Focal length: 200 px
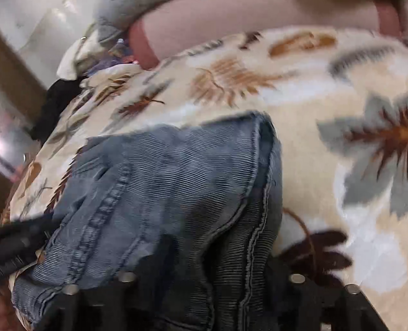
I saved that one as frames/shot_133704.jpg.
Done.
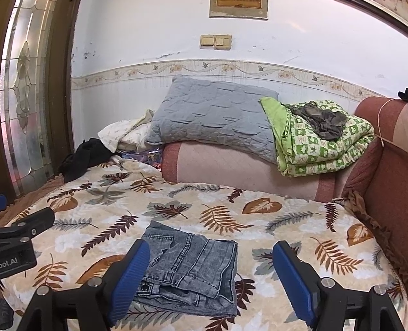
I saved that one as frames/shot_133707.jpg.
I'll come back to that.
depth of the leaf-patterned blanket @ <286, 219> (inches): 24.2
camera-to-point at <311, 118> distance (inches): 29.4
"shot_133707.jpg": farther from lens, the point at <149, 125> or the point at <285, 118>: point at <149, 125>
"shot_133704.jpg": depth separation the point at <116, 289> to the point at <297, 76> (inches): 6.2
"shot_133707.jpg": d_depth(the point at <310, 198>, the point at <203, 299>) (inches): 18.4
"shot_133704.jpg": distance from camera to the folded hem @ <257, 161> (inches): 4.5
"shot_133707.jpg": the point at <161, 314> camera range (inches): 11.0
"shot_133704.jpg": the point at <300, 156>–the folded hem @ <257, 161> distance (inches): 2.5
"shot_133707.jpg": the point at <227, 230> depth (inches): 21.8
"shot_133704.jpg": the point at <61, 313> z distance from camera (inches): 1.8
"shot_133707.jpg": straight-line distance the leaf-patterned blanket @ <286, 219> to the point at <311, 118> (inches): 17.8
